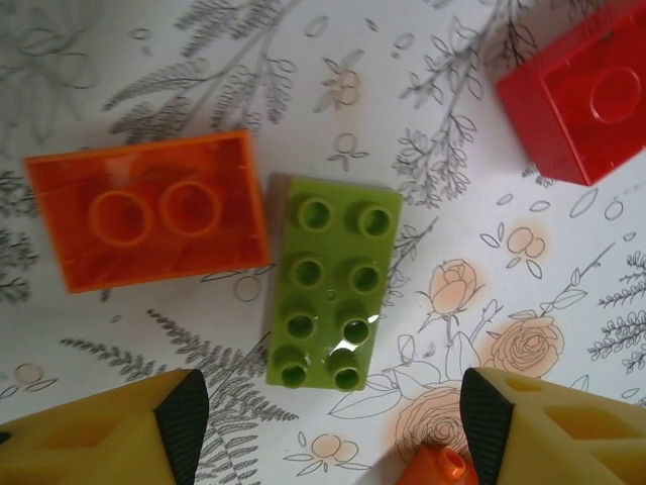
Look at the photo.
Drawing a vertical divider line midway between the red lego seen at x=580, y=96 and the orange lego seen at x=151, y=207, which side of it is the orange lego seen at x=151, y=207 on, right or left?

left

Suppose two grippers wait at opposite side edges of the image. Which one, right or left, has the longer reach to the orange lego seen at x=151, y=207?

right

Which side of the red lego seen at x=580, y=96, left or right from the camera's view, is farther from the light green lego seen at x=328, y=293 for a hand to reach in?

right

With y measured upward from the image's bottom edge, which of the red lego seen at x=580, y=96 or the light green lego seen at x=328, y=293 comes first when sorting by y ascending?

the light green lego

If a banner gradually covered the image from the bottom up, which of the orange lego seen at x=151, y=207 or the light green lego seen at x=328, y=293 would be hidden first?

the light green lego

